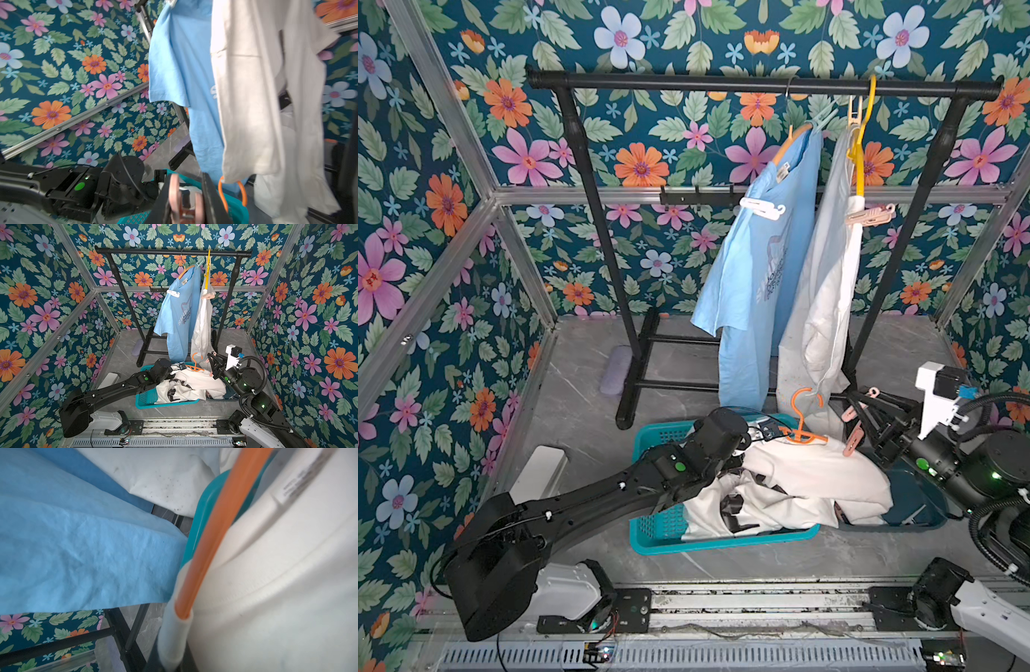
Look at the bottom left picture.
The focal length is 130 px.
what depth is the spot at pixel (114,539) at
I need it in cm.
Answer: 15.4 cm
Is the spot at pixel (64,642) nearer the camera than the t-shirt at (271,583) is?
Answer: No
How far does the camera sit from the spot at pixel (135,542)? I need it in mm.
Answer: 170 mm
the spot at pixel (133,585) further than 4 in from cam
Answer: Yes
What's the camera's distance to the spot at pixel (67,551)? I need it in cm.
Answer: 12.6 cm
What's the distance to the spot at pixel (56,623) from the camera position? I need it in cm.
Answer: 46.8 cm
